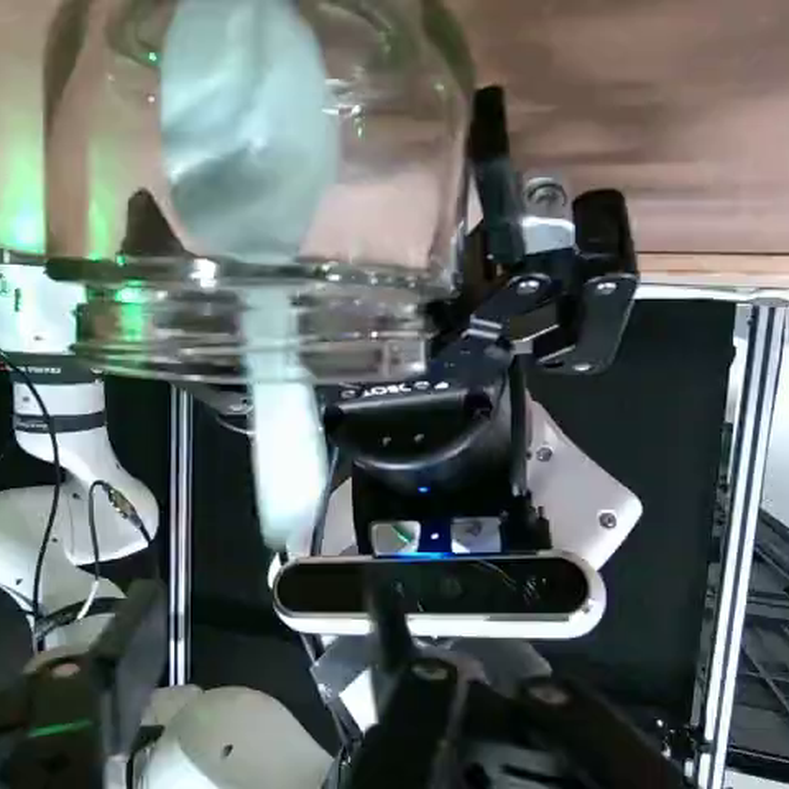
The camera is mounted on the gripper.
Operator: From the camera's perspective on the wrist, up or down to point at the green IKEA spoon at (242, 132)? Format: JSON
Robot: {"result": "up"}
